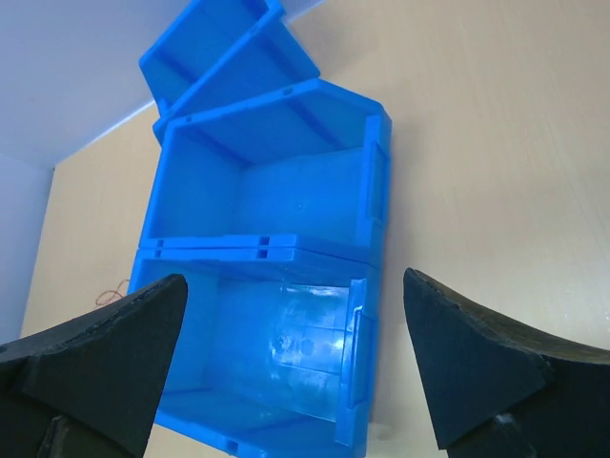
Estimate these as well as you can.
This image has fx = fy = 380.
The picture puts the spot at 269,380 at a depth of 15.4 inches.
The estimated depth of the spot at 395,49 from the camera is 16.8 inches.
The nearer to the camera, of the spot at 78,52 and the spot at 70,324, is the spot at 70,324.
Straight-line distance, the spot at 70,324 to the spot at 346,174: 13.5 inches.
